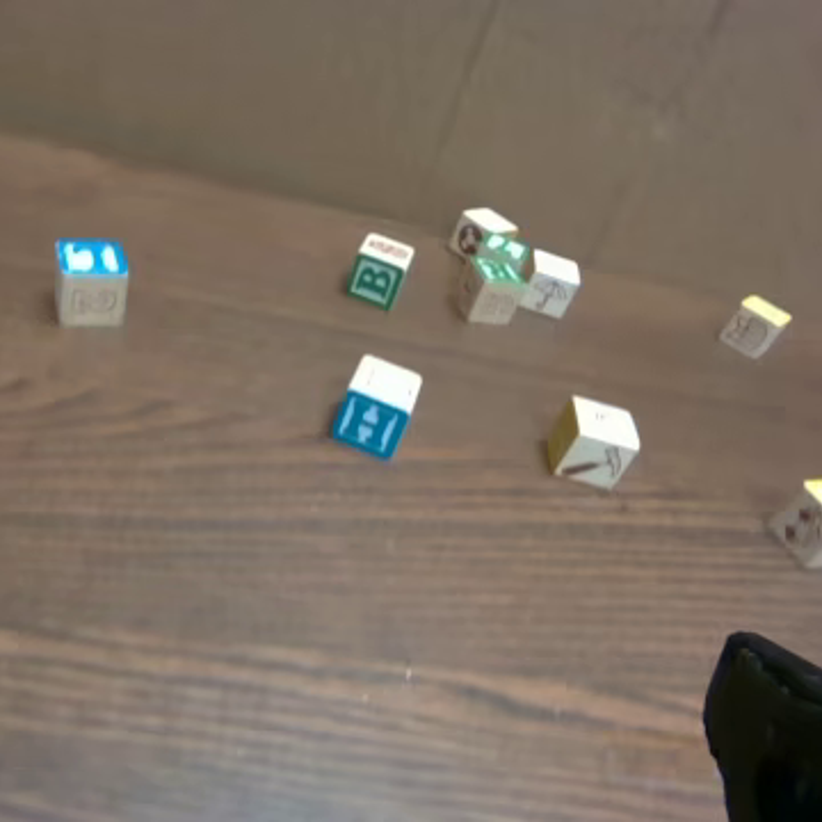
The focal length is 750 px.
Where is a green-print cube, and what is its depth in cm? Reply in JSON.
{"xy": [384, 261], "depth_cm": 43.6}
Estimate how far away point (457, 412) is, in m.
0.383
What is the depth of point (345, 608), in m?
0.268
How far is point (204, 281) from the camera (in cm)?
42.0
